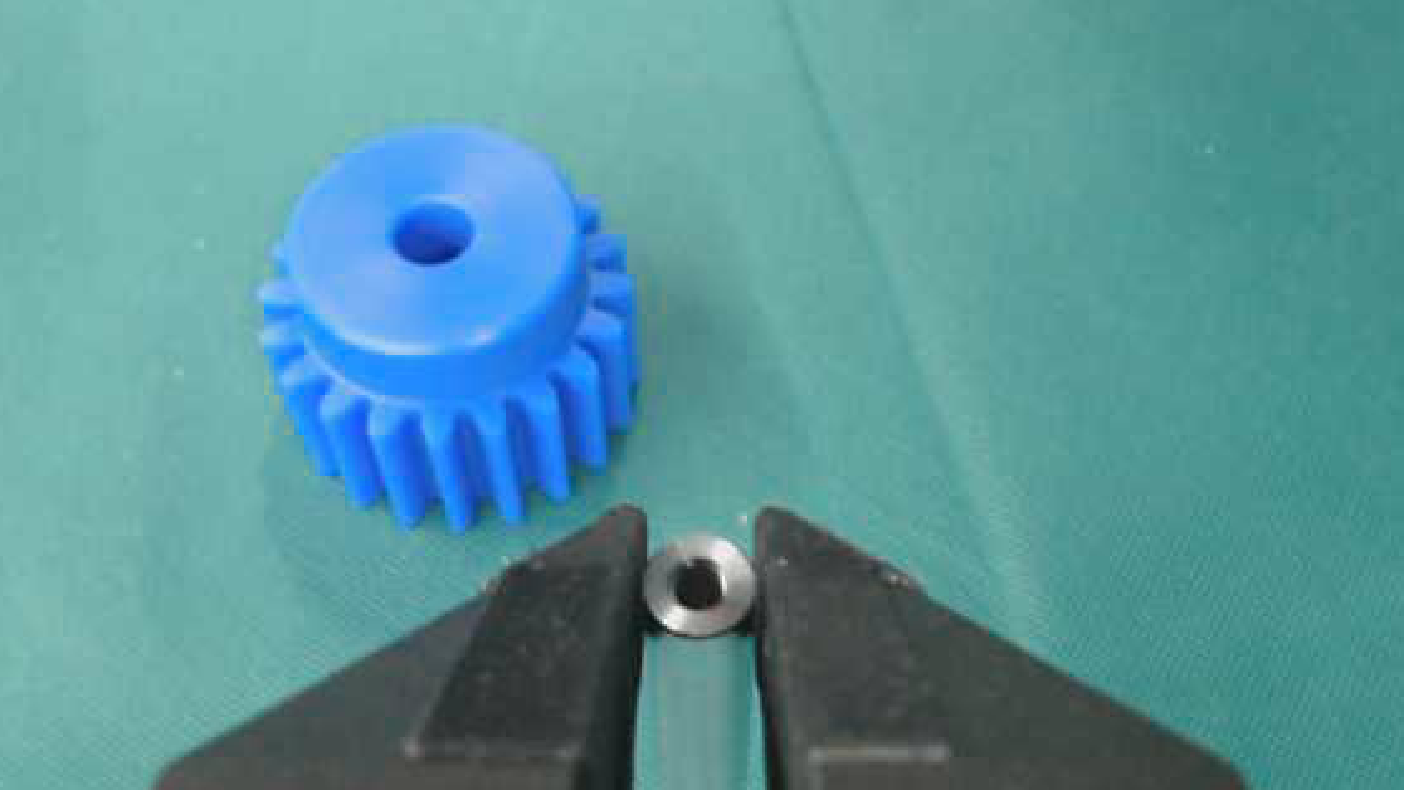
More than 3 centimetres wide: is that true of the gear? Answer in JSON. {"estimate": true}
